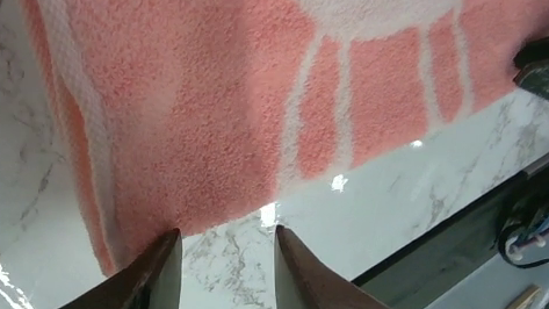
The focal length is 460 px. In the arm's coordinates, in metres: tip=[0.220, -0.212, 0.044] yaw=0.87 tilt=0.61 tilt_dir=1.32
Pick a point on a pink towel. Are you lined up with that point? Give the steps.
Pink towel: pixel (236, 51)
Going straight down, the gripper lands at: (209, 221)
Gap right in the picture ≈ 0.011 m
Gap up in the picture ≈ 0.057 m
Picture right, in the arm's axes = (cos(yaw), sin(yaw)) = (cos(0.87), sin(0.87)) = (0.645, 0.764)
Picture up, in the arm's axes = (-sin(yaw), cos(yaw)) = (-0.764, 0.645)
Move = gap right × picture right + gap up × picture up = 0.011 × (0.645, 0.764) + 0.057 × (-0.764, 0.645) = (-0.036, 0.045) m
New position = tip + move = (0.220, -0.212) + (-0.036, 0.045) = (0.184, -0.167) m
Distance to move = √((-0.036)² + 0.045²) = 0.058 m
Lined up (within 0.02 m)? 0.058 ≥ 0.02, so no
